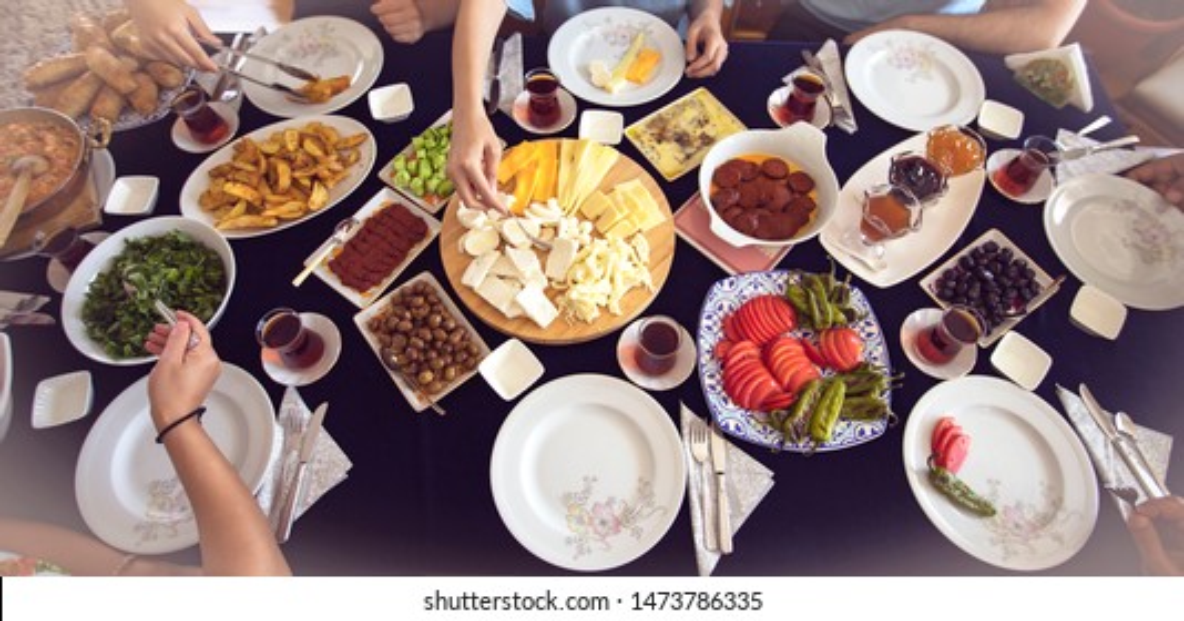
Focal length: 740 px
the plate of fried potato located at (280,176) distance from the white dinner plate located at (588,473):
0.618 m
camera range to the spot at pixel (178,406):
0.838 m
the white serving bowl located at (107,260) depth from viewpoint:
0.981 m
